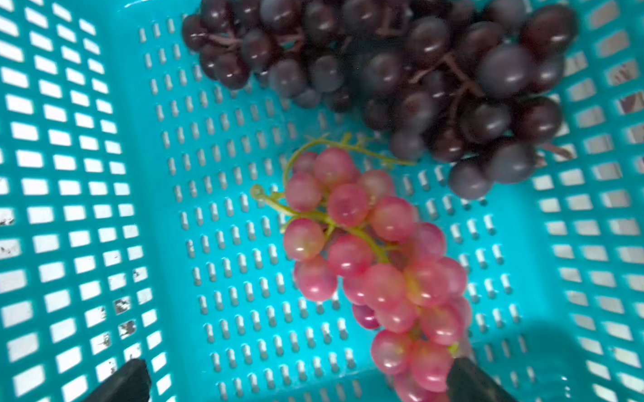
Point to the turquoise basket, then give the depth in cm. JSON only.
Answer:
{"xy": [7, 167], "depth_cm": 10.4}

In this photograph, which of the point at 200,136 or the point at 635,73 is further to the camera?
the point at 200,136

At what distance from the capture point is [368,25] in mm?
127

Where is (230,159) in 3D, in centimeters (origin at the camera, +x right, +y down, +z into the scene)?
(-5.3, -2.2, 16.9)

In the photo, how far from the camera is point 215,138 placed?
0.17 m

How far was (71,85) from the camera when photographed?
0.14 m

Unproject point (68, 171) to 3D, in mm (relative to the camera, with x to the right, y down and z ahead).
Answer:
(-114, -12, 128)

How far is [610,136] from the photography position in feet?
0.40

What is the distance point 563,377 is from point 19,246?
25.1 cm

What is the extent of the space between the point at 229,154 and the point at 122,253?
0.07 m

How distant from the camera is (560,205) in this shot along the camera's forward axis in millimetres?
149

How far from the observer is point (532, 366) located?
0.553ft

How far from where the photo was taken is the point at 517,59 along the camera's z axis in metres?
0.12

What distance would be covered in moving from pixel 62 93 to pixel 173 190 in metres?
0.07

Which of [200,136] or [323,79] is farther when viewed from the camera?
[200,136]

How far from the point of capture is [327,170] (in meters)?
0.14
